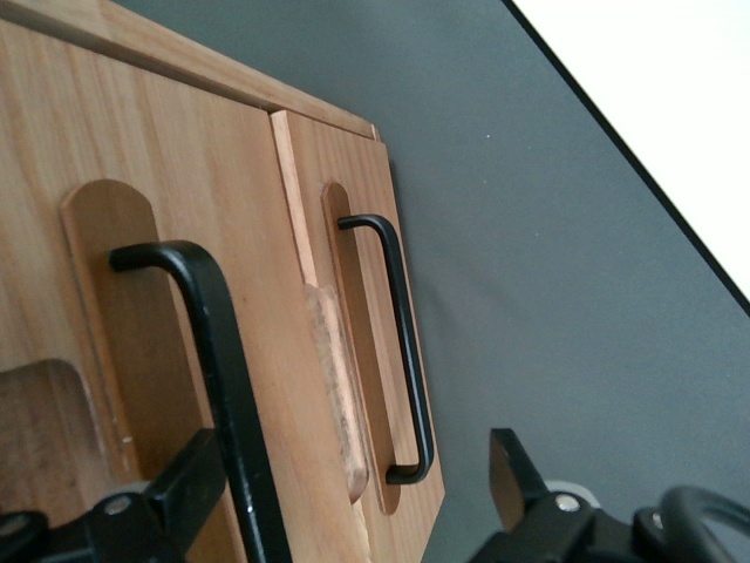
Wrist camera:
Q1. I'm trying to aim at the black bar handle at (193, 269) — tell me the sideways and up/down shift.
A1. Left by 4.3 cm / up by 6.0 cm.

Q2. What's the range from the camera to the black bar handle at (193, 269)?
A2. 12.8 cm.

